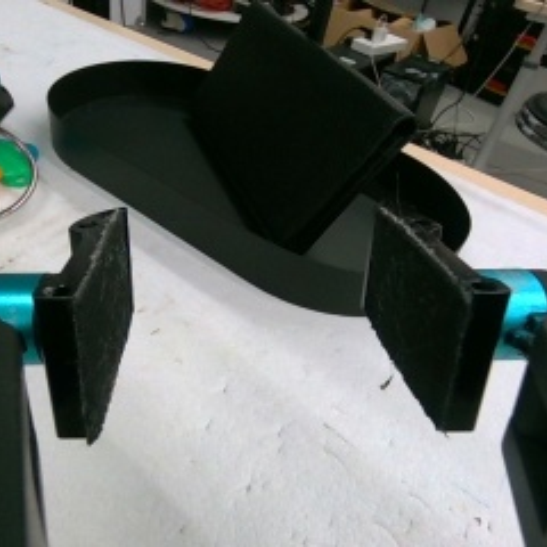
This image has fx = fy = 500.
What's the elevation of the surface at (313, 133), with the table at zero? 5.8 centimeters
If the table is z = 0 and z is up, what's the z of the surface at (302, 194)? 3.4 centimeters
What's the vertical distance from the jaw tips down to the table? 9.3 centimeters
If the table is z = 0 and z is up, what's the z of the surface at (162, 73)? 2.5 centimeters
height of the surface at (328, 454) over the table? 0.0 centimeters
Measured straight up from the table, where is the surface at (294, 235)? 1.8 centimeters
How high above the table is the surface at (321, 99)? 7.2 centimeters
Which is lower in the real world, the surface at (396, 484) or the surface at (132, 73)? the surface at (396, 484)
